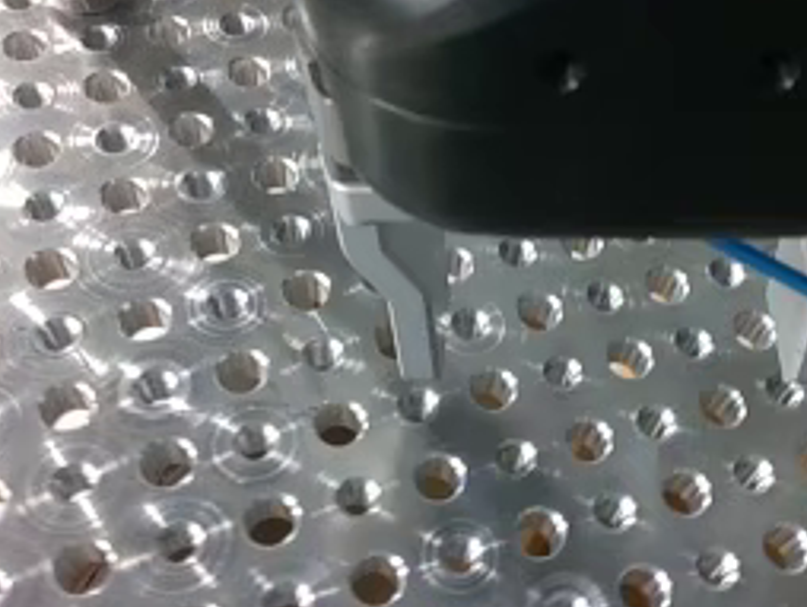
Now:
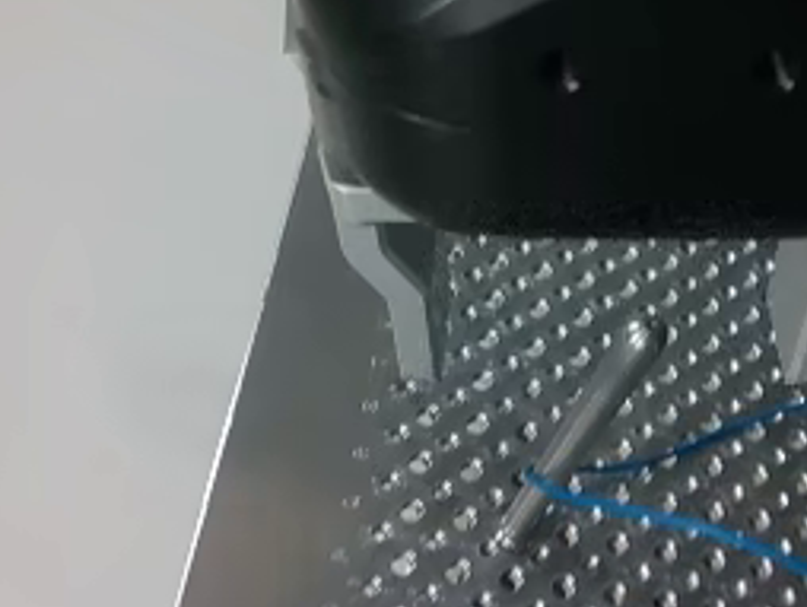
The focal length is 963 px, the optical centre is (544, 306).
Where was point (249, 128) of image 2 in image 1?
out of view
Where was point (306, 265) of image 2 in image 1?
out of view
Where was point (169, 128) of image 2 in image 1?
out of view
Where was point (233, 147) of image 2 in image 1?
out of view
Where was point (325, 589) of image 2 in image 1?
out of view
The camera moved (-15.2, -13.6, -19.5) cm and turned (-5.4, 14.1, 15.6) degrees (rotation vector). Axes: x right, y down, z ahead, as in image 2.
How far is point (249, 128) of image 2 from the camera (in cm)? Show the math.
Match in image 1: out of view, so can't triangulate
Estimated depth ≈ 43.4 cm
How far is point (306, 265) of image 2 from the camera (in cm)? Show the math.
Match in image 1: out of view, so can't triangulate
Estimated depth ≈ 40.4 cm
